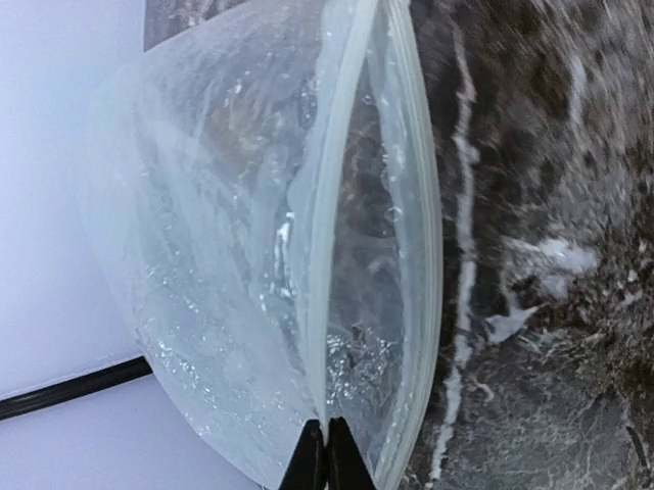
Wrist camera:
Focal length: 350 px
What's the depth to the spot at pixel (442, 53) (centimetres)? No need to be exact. Close to 9 cm.
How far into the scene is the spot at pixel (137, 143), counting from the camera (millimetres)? The depth is 301 mm.
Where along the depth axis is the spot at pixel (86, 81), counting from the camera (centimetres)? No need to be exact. The depth is 38 cm.
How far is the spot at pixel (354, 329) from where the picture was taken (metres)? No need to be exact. Roughly 0.15 m.
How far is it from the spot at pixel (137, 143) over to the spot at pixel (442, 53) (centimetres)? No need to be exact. It comes to 30 cm.
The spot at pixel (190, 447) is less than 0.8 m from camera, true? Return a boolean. true
